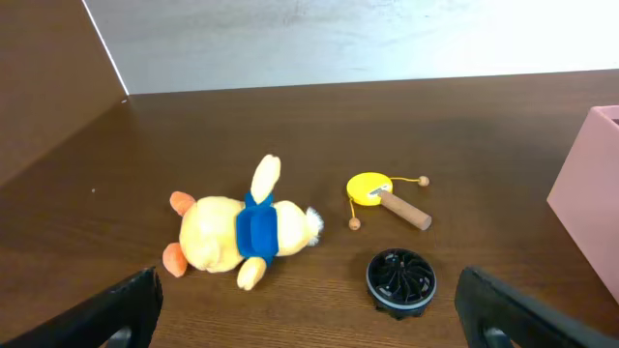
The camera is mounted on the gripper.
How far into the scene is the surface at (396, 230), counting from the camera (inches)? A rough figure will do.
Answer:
12in
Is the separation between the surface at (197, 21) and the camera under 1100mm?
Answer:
yes
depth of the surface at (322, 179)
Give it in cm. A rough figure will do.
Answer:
38cm
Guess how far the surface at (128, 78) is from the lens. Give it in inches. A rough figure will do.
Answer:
27in
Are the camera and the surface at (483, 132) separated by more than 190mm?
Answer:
yes
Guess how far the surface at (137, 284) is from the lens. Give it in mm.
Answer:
84mm
